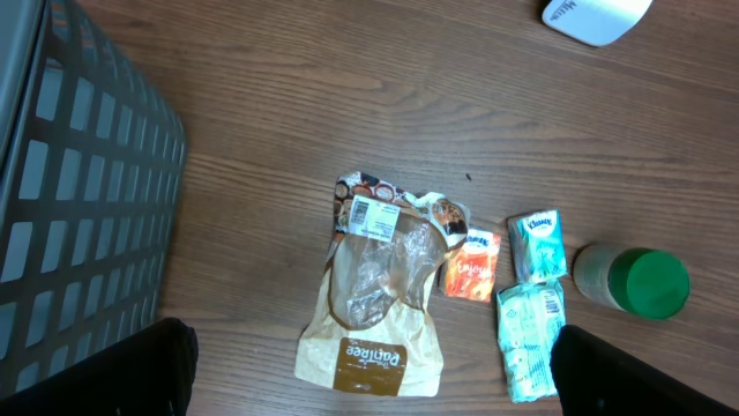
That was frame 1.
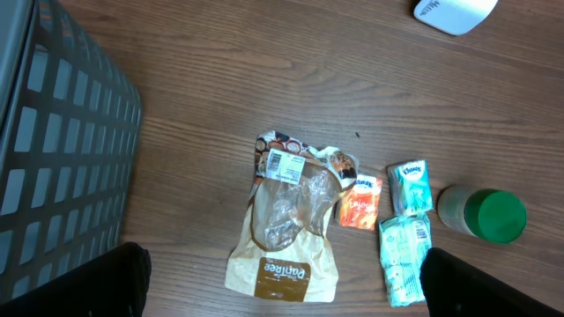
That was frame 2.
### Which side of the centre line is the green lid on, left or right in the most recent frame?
right

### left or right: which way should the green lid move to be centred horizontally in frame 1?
left

